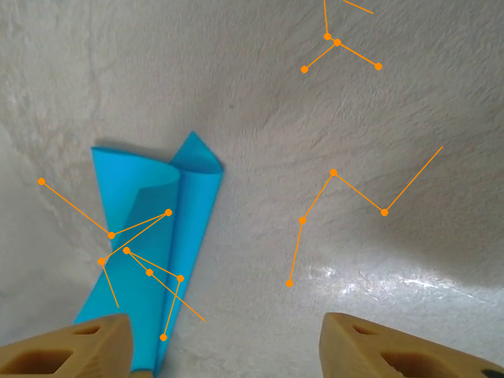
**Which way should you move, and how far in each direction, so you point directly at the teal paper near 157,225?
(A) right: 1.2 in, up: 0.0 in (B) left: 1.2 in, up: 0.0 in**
(B)

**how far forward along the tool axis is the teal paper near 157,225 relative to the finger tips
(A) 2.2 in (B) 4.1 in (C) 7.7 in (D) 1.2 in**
(A)

